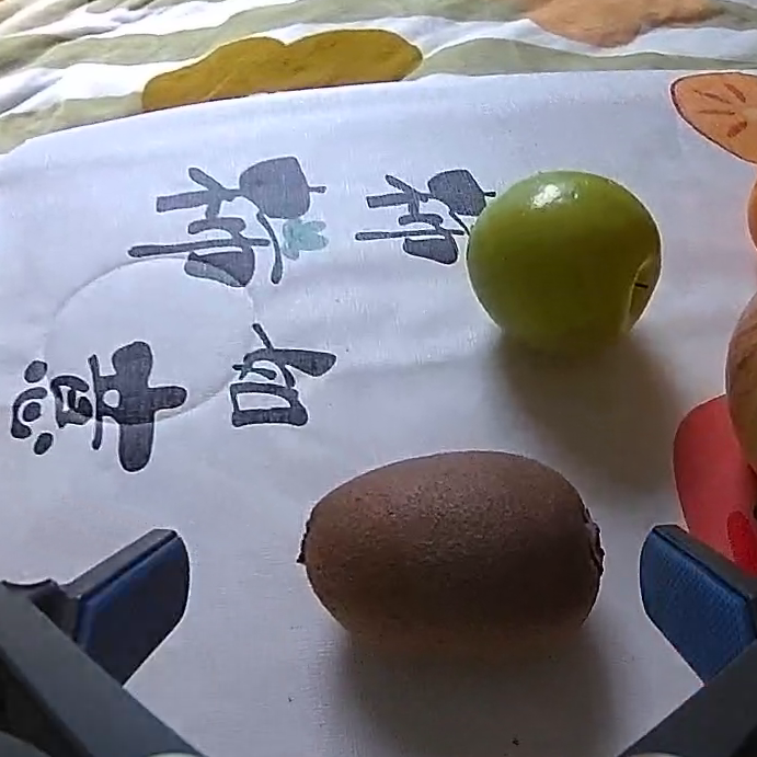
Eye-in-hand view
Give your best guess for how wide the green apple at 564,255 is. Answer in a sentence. The true width of the green apple at 564,255 is 0.053 metres.
